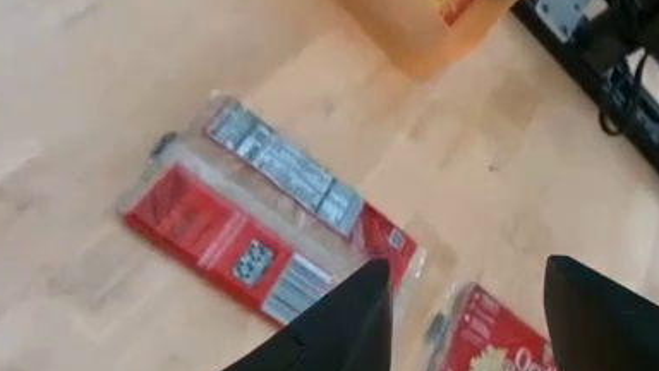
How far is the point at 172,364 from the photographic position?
29.9 cm

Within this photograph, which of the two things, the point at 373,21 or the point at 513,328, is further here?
the point at 373,21

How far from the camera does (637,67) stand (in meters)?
0.594

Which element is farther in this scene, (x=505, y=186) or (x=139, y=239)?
(x=505, y=186)

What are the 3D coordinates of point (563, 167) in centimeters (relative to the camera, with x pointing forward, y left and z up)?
(50.3, -22.3, 1.7)

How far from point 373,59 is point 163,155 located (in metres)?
0.189

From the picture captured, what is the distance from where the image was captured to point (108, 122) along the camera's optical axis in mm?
331

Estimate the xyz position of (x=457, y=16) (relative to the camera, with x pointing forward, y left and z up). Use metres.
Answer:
(0.489, -0.116, 0.153)

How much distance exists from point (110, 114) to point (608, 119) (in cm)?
48.3

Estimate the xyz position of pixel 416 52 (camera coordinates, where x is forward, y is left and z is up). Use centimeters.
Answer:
(43.4, -6.9, 10.5)

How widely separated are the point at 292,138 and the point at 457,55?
14.9cm

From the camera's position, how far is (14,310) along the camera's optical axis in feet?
0.919

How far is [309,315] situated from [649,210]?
22.71 inches

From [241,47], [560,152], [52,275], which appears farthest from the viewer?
[560,152]

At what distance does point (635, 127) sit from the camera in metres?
0.558

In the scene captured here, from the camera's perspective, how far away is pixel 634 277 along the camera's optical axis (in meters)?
0.493

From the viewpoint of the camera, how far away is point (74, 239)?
0.302 meters

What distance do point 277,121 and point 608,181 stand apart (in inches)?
13.80

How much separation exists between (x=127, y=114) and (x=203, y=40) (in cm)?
7.5

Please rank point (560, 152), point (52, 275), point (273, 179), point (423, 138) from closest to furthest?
point (52, 275), point (273, 179), point (423, 138), point (560, 152)

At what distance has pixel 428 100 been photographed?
1.482ft

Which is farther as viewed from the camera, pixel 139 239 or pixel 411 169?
pixel 411 169

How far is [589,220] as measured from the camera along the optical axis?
49.2 centimetres
